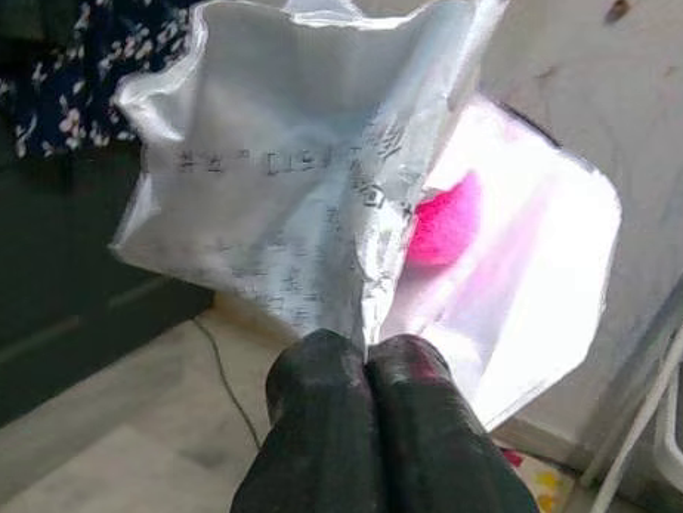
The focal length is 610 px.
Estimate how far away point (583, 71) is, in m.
0.957
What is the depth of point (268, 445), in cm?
7.0
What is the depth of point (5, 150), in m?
0.929
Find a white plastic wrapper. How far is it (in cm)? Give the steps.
Position in the image: (293, 132)
Edge pixels: (161, 72), (428, 173)
Span in the image = sqrt((428 - 161)**2 + (173 - 72)**2) = 285 px
Actual span ~ 5.9 cm
Depth = focal length * actual span / span in the image = 610 * 5.9 / 285 = 12.6 cm
